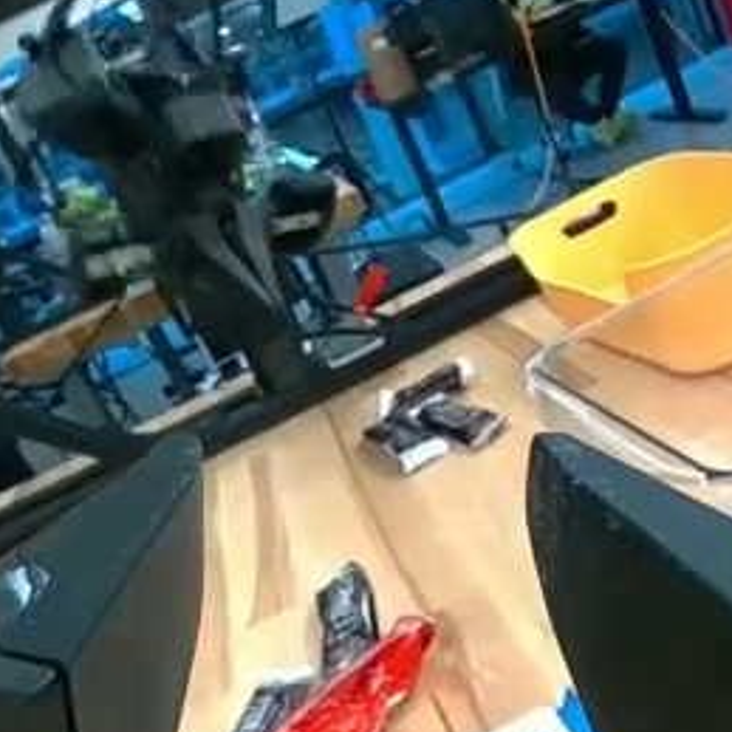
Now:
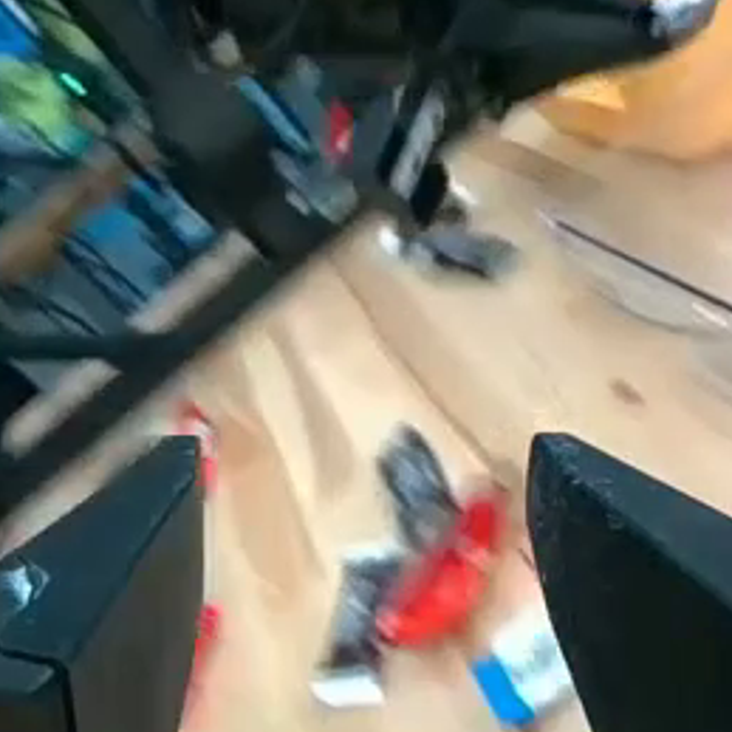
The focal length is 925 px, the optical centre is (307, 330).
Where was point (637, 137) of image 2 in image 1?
[637, 342]
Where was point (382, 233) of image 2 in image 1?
[382, 391]
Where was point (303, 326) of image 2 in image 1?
[282, 462]
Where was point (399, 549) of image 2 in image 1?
[313, 677]
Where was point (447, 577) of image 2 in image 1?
[355, 708]
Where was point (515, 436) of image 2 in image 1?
[459, 587]
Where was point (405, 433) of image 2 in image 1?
[350, 570]
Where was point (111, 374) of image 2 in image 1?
[91, 468]
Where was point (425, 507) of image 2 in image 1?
[350, 640]
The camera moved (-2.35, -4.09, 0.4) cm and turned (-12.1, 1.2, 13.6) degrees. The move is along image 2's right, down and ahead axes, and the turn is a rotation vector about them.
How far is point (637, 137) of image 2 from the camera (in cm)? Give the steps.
In image 1: (637, 342)
Lens distortion: small
With the camera's turn undone = (637, 342) rotated by (12.1, -1.2, -13.6) degrees = (595, 68)
Parallax in y = 68 − 137 = -69 px
Pixels from centre = 68 − 330 = -262 px
Depth = (focal length × move down − pixels from centre × move ahead) / parallax = (925 × (-4.09) − (-262) × 0.4) / (-69) = (-3783.25 − (-104.8)) / (-69) = -3678.45 / (-69) = 53.3 cm
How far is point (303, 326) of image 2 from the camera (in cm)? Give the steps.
In image 1: (282, 462)
Lens distortion: small
With the camera's turn undone = (282, 462) rotated by (12.1, -1.2, -13.6) degrees = (271, 272)
Parallax in y = 272 − 326 = -54 px
Pixels from centre = 272 − 330 = -58 px
Depth = (focal length × move down − pixels from centre × move ahead) / parallax = (925 × (-4.09) − (-58) × 0.4) / (-54) = (-3783.25 − (-23.2)) / (-54) = -3760.05 / (-54) = 69.6 cm
